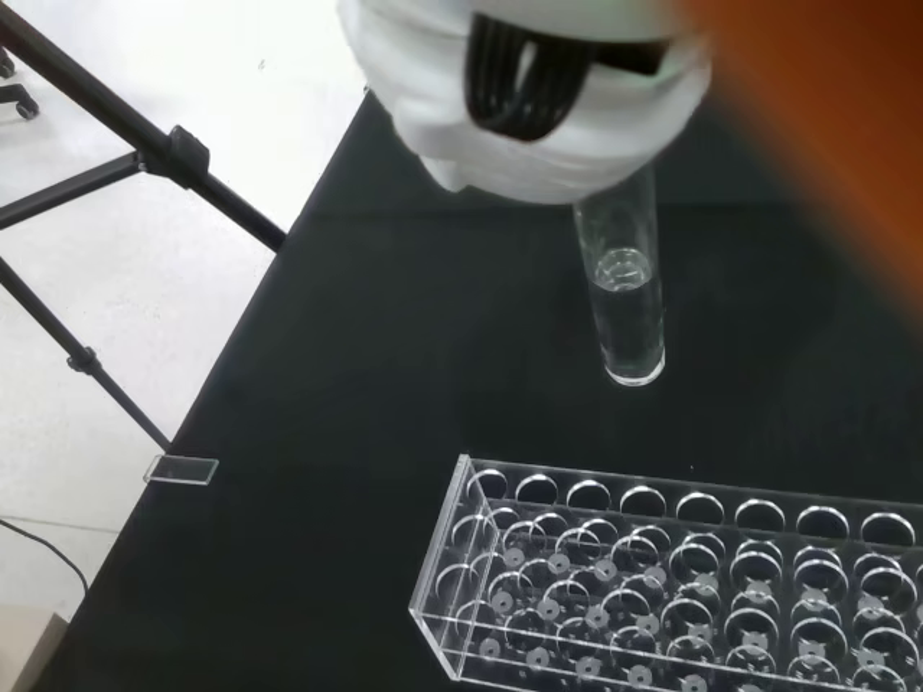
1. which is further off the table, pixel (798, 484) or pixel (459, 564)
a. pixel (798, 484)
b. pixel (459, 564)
b
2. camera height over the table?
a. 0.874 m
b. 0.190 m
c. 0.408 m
c
